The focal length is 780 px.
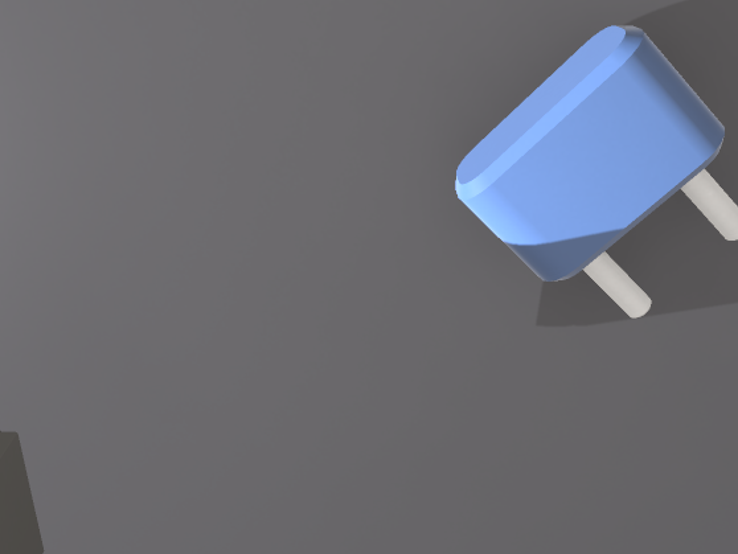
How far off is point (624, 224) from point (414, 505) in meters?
0.073

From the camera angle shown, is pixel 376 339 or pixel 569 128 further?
pixel 376 339

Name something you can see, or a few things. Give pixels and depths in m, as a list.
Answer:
- plug [597,163]: 0.109 m

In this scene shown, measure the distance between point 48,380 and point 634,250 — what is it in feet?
0.352

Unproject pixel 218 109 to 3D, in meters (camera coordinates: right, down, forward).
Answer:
(-0.024, -0.027, 0.122)

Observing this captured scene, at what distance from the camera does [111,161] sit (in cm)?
12.6

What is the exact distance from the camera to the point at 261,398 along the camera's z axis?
0.473 feet

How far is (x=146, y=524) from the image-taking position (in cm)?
15.7

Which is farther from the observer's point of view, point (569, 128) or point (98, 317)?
point (98, 317)

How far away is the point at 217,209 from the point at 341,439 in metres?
0.051

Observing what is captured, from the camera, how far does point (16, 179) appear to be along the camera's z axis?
12.7cm

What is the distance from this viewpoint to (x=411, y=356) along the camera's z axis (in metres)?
0.140

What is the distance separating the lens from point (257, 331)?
13.8 centimetres

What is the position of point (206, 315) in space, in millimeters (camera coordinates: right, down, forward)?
(-29, 7, 137)

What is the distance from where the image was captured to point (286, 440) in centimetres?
14.8

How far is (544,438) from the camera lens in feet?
0.484

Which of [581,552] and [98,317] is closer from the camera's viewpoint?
[98,317]

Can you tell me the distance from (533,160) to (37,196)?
0.081m
